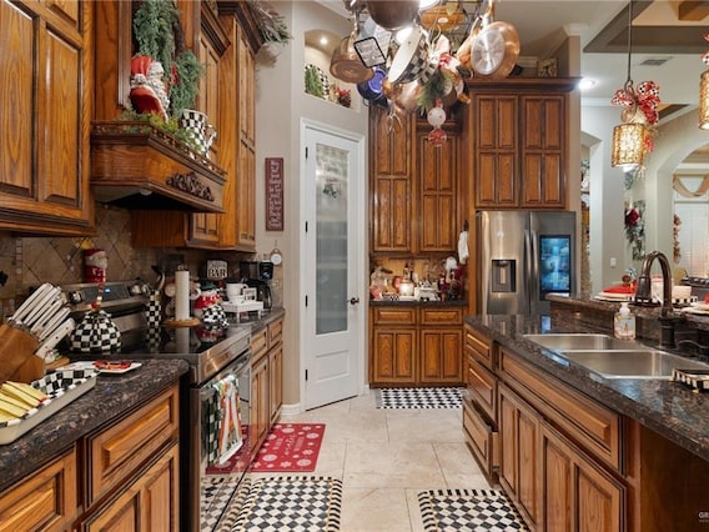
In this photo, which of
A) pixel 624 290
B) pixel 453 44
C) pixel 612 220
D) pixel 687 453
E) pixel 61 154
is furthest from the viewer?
pixel 612 220

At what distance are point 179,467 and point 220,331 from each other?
31.9 inches

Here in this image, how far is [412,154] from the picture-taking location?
492cm

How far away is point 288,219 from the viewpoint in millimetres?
3934

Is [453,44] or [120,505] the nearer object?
[120,505]

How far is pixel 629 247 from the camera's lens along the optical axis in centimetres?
671

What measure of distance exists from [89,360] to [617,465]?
188cm

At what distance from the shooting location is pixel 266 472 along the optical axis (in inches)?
113

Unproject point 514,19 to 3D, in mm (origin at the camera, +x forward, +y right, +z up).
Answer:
(4312, 1570, 2412)

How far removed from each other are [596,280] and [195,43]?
19.3 ft

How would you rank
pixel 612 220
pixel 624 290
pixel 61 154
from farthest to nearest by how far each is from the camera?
pixel 612 220, pixel 624 290, pixel 61 154

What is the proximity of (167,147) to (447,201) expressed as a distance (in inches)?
142

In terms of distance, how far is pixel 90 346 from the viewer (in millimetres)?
1847

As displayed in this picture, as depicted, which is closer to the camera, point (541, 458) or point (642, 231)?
point (541, 458)

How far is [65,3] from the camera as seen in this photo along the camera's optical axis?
1.50 meters

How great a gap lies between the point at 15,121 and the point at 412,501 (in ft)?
8.01

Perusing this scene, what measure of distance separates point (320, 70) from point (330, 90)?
22cm

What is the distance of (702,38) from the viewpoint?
4.34m

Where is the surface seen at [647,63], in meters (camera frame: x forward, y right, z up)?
(4.96, 3.33, 2.31)

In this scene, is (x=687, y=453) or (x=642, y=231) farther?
(x=642, y=231)

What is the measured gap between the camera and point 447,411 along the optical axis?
396cm

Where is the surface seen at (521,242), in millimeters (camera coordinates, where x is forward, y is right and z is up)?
(4368, 1653, 229)

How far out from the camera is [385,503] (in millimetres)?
2452
